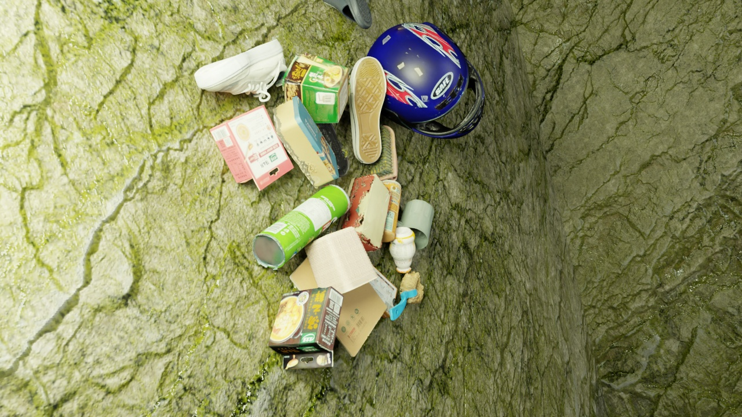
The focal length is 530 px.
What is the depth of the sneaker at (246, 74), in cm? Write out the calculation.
Edges: (197, 85), (283, 52)
True size across the line of sight ≈ 16.2 cm
Apparent size = sqrt((283 - 197)^2 + (85 - 52)^2) = 92 px
Depth = focal length * true size / apparent size = 530 * 16.2 / 92 = 93.3 cm
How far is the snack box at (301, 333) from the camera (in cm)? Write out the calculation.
Edges: (306, 290), (306, 368)
True size across the line of sight ≈ 13.5 cm
Apparent size = 368 - 290 = 78 px
Depth = focal length * true size / apparent size = 530 * 13.5 / 78 = 91.7 cm
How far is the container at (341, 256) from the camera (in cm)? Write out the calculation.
Edges: (326, 234), (352, 290)
True size across the line of sight ≈ 11.6 cm
Apparent size = sqrt((352 - 326)^2 + (290 - 234)^2) = 62 px
Depth = focal length * true size / apparent size = 530 * 11.6 / 62 = 99.2 cm
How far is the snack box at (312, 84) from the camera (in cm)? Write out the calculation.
Edges: (316, 56), (317, 123)
True size across the line of sight ≈ 13.2 cm
Apparent size = sqrt((317 - 316)^2 + (123 - 56)^2) = 67 px
Depth = focal length * true size / apparent size = 530 * 13.2 / 67 = 104.4 cm
